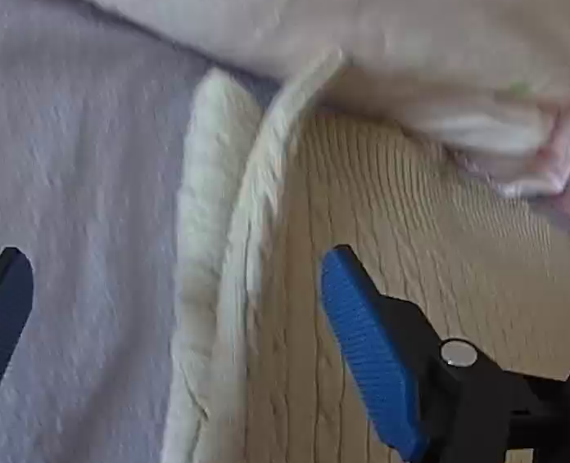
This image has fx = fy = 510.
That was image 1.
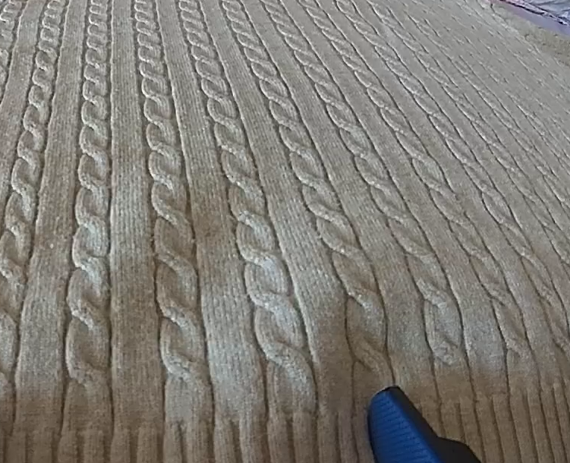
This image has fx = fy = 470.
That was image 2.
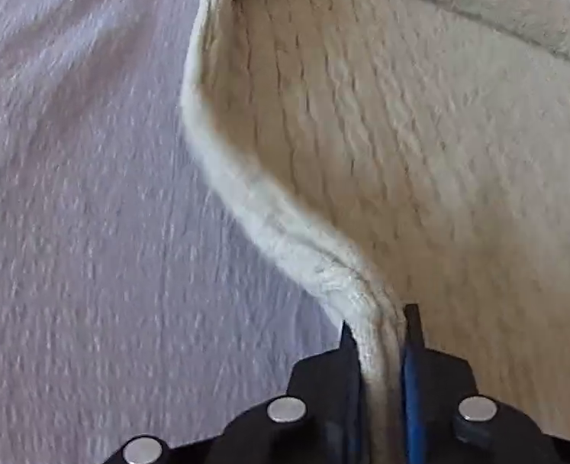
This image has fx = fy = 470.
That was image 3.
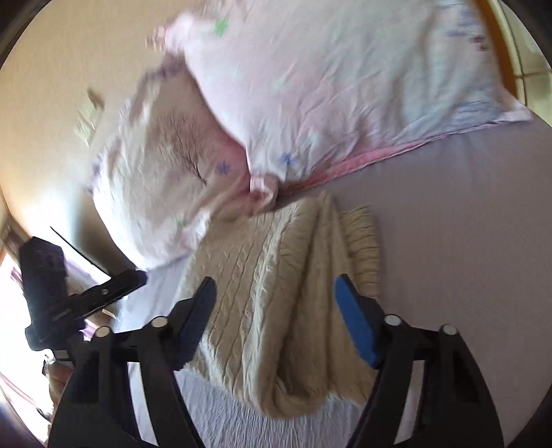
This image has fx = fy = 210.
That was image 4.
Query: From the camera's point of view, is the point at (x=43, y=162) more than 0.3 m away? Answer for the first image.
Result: nope
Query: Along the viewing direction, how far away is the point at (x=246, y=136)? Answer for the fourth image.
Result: 0.260 m
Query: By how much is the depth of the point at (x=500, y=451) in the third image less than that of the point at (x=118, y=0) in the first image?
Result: 0.107 m
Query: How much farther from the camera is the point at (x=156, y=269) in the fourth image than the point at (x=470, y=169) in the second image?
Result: 0.339 m
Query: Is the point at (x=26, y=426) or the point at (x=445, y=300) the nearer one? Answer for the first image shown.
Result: the point at (x=26, y=426)
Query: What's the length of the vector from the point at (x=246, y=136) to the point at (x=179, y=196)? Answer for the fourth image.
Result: 0.176 m
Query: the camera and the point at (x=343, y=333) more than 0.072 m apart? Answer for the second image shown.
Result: yep
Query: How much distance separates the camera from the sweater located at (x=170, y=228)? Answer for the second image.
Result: 0.142 m
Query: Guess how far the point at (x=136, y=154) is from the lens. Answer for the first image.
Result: 0.173 m
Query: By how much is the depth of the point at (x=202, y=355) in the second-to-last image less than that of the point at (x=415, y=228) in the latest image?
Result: 0.042 m
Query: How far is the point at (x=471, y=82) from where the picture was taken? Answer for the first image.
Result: 0.243 m
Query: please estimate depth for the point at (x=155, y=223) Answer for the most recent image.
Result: 0.387 m
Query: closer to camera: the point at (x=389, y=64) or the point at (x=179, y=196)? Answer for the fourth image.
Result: the point at (x=389, y=64)
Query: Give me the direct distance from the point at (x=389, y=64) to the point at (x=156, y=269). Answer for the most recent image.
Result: 0.666 m
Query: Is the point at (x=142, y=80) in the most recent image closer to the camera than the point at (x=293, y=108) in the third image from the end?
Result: nope
